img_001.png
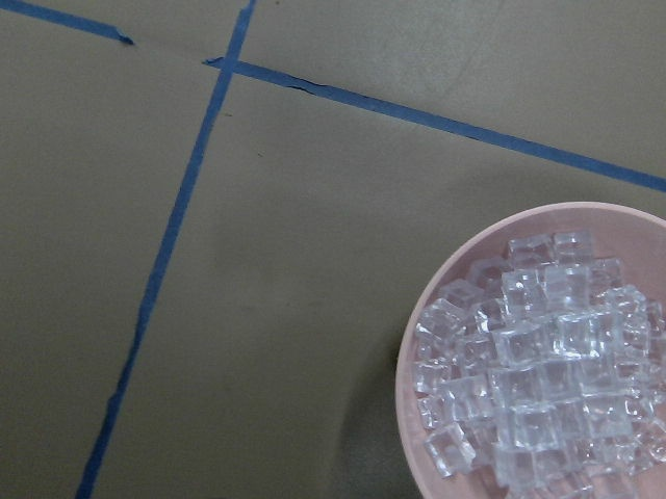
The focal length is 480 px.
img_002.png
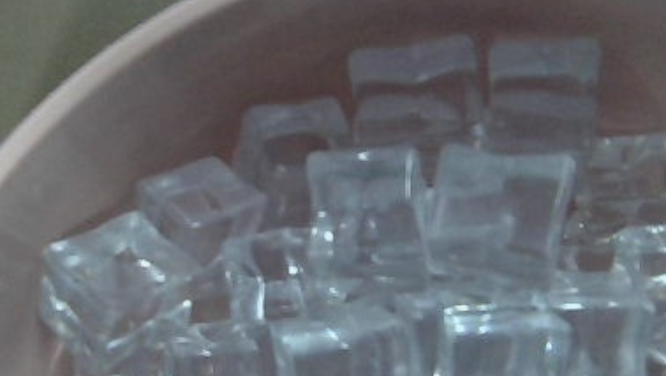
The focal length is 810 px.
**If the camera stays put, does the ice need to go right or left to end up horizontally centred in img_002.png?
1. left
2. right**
2. right

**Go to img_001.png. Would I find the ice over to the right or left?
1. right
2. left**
1. right

